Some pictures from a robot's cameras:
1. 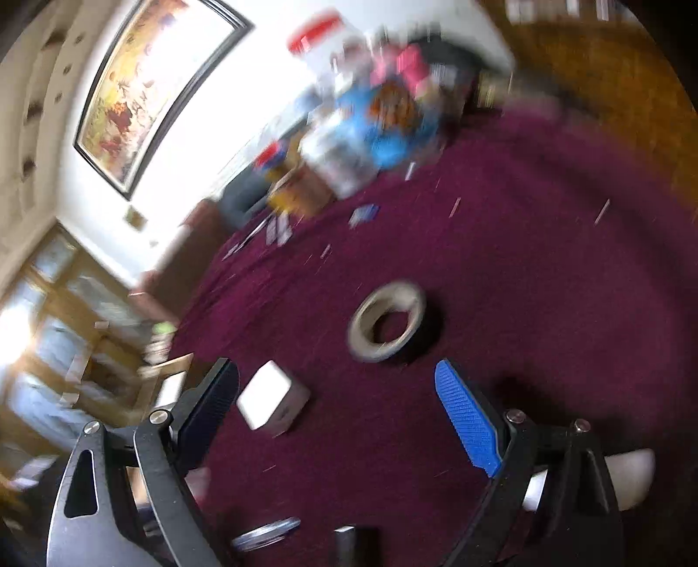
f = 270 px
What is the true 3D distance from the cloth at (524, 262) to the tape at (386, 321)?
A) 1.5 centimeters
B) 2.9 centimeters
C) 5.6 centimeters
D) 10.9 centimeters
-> D
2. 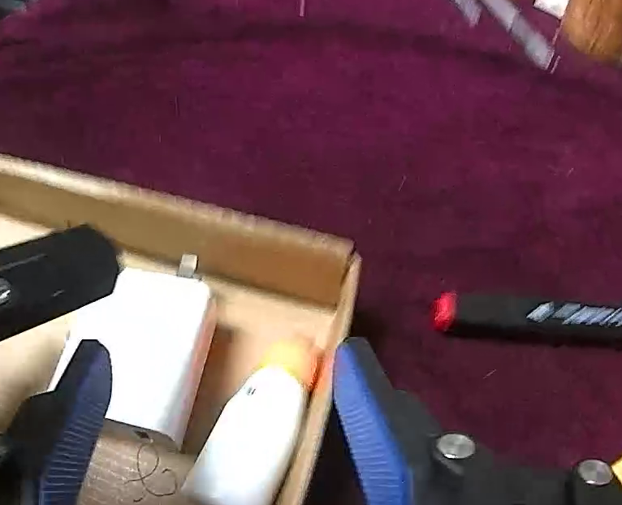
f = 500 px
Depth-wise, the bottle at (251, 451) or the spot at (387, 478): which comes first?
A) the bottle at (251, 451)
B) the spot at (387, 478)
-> B
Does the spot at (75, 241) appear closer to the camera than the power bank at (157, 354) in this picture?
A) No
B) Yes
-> B
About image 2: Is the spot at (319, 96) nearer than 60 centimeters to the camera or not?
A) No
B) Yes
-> B
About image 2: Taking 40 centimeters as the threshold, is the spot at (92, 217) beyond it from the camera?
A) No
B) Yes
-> A
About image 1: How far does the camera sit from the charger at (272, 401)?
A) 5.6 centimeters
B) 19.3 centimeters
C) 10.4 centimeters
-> B
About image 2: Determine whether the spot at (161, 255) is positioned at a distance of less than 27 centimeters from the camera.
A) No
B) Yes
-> B
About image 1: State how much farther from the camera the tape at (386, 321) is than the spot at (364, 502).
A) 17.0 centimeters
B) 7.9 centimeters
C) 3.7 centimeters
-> B
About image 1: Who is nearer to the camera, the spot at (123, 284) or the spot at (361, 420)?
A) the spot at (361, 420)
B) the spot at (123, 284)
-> A
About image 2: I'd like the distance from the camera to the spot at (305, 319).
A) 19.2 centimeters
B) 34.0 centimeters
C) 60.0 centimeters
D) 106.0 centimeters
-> A
